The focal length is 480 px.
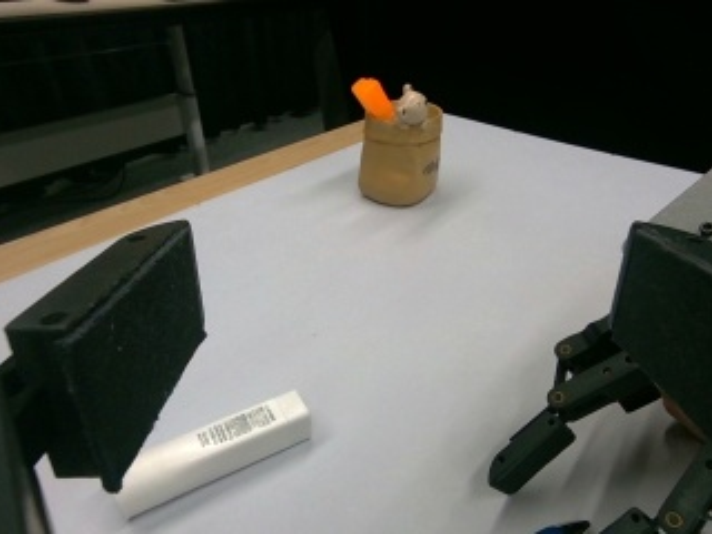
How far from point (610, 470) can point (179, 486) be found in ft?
0.660

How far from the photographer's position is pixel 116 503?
0.220 meters

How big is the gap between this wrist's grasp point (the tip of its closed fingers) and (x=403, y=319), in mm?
215

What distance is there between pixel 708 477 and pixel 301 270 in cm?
27.6

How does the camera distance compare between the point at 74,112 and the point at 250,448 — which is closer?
the point at 250,448

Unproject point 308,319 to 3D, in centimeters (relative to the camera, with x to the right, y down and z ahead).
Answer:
(-3.1, 3.5, 32.4)

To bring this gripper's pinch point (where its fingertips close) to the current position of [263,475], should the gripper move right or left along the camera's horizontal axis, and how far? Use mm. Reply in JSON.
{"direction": "left", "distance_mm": 58}

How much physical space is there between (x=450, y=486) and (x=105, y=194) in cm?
211.0

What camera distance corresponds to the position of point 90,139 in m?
1.647

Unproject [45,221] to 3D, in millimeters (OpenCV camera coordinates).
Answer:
(-1148, -169, 1823)

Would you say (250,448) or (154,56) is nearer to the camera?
(250,448)

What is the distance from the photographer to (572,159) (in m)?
0.553

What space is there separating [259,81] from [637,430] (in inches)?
103.37

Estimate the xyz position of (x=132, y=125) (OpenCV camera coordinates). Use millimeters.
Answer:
(-785, -497, 1724)

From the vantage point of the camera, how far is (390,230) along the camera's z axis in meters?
0.421

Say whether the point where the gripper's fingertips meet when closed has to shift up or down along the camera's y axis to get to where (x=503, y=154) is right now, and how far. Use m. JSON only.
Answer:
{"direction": "up", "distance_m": 0.135}

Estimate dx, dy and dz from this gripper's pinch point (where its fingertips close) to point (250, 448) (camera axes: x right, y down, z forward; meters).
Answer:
(-0.063, 0.082, 0.115)

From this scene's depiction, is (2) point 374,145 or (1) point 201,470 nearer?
(1) point 201,470

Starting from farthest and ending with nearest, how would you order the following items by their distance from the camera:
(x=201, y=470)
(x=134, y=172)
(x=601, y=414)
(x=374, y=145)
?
(x=134, y=172), (x=374, y=145), (x=601, y=414), (x=201, y=470)

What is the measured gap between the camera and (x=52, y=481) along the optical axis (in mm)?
229

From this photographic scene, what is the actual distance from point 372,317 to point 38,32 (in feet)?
3.341

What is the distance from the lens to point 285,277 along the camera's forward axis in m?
0.365

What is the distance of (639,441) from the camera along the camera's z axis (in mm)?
240

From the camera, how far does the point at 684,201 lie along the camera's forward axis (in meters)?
0.165

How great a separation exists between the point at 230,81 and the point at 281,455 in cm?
248.7

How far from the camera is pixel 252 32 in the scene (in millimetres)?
2407

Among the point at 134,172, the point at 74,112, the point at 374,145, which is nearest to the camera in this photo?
the point at 374,145
